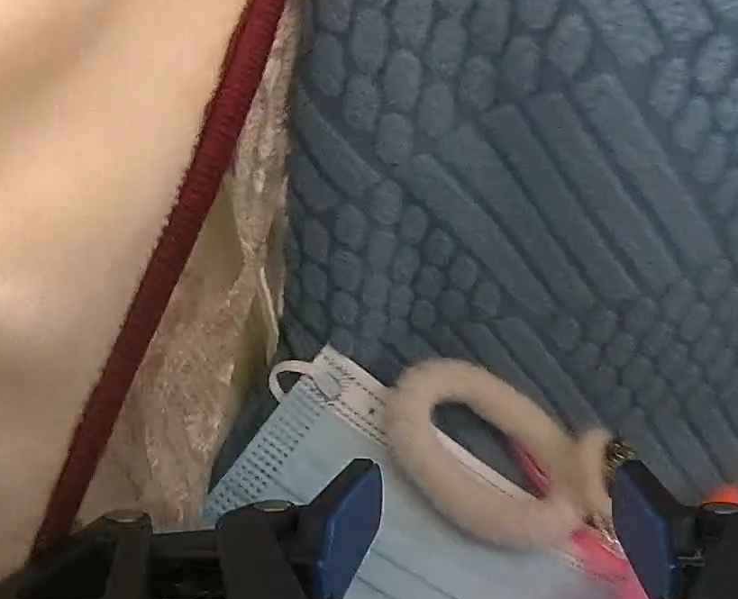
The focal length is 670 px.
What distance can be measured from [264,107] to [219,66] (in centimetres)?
1.8

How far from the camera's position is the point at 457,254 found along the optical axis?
0.567 ft

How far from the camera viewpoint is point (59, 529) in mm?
88

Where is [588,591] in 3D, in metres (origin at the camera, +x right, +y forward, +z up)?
(0.062, 0.179, -0.087)

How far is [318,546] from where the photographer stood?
98 mm

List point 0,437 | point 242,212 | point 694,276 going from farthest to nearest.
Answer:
1. point 694,276
2. point 242,212
3. point 0,437

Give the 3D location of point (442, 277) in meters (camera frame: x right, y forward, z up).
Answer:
(0.020, 0.180, 0.006)

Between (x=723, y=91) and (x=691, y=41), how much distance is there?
0.047 feet

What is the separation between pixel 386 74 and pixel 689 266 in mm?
92

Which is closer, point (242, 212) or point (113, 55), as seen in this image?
point (113, 55)

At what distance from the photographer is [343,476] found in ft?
0.413

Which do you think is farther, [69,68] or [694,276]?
[694,276]

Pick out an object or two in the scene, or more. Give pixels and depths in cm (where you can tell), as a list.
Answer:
- white fluffy ring [474,465]
- cream blanket [5,158]: 7.8 cm
- face mask [285,474]: 18.8 cm

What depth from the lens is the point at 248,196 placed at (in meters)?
0.133

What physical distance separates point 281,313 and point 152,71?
10.5 cm

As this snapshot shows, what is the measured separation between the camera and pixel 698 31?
0.118 metres

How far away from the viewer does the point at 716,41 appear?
0.119 metres

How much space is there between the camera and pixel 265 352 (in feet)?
0.635
